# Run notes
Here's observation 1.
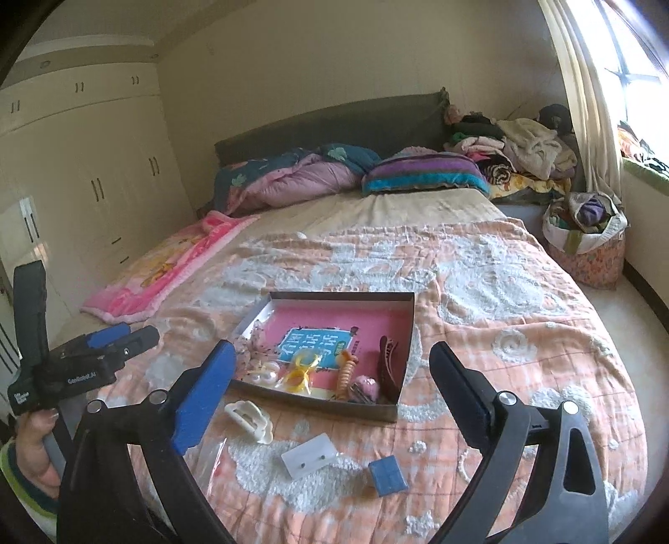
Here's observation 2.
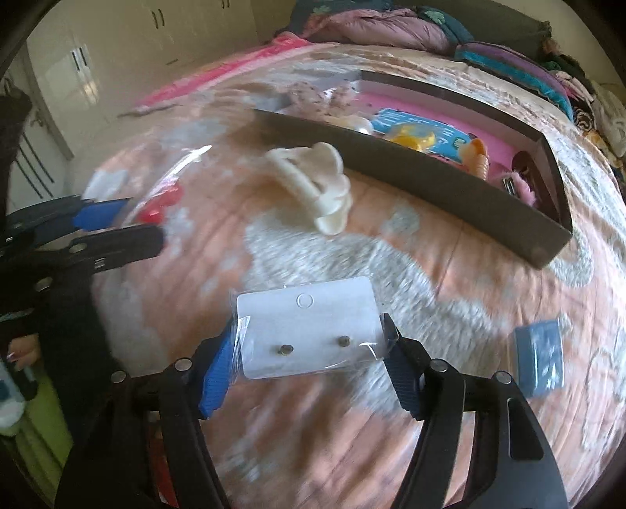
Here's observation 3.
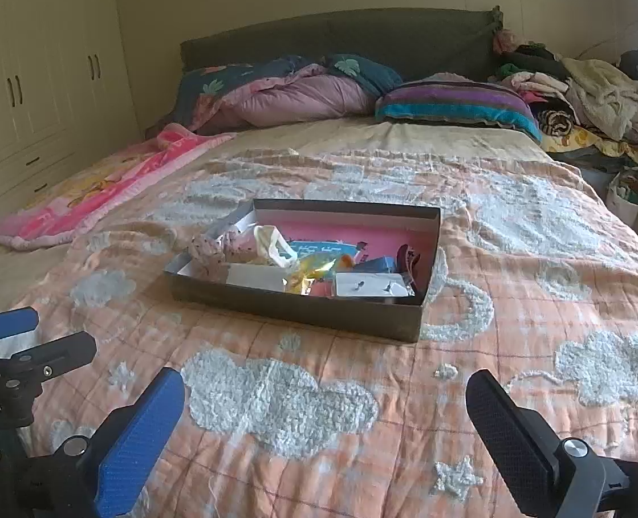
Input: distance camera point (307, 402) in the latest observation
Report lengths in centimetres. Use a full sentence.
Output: From where the picture was taken, point (307, 402) in the latest observation is about 26.9 centimeters away.
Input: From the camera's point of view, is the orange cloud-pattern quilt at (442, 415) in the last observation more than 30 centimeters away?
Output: No
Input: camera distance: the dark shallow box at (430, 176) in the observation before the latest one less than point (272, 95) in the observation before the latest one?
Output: Yes
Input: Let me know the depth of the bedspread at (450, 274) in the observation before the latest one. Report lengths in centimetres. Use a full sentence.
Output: Seen from the camera, the bedspread at (450, 274) in the observation before the latest one lies at a depth of 12.8 centimeters.
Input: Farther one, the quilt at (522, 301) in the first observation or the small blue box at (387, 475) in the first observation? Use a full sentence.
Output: Between the quilt at (522, 301) in the first observation and the small blue box at (387, 475) in the first observation, the one lying at greater depth is the quilt.
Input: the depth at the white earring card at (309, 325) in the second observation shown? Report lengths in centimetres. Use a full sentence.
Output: The white earring card at (309, 325) in the second observation shown appears at a camera distance of 9.5 centimeters.
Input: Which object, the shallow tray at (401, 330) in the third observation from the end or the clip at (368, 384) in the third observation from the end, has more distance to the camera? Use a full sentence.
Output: Checking the shallow tray at (401, 330) in the third observation from the end against the clip at (368, 384) in the third observation from the end, the farther from the camera turns out to be the shallow tray.
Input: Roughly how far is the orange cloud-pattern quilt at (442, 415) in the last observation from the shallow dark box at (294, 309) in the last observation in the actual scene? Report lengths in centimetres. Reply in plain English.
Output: Straight-line distance, the orange cloud-pattern quilt at (442, 415) in the last observation to the shallow dark box at (294, 309) in the last observation: 16.9 centimeters.
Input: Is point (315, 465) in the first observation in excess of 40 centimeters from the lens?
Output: No
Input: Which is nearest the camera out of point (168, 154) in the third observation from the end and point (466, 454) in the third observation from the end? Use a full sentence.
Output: Of point (168, 154) in the third observation from the end and point (466, 454) in the third observation from the end, nearest the camera position is point (466, 454) in the third observation from the end.
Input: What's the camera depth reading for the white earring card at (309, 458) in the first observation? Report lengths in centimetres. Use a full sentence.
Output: The depth at the white earring card at (309, 458) in the first observation is 24.2 centimeters.
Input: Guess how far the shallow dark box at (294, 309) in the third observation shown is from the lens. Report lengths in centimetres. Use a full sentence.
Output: The shallow dark box at (294, 309) in the third observation shown appears at a camera distance of 33.4 centimeters.
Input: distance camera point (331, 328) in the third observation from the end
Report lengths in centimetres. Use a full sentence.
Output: The camera is separated from point (331, 328) in the third observation from the end by 44.4 centimeters.
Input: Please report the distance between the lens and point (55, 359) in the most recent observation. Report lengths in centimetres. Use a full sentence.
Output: The distance from the camera to point (55, 359) in the most recent observation is 13.1 centimeters.
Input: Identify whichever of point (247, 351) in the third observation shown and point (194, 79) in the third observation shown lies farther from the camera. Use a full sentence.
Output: As for point (247, 351) in the third observation shown and point (194, 79) in the third observation shown, the farther away is point (194, 79) in the third observation shown.
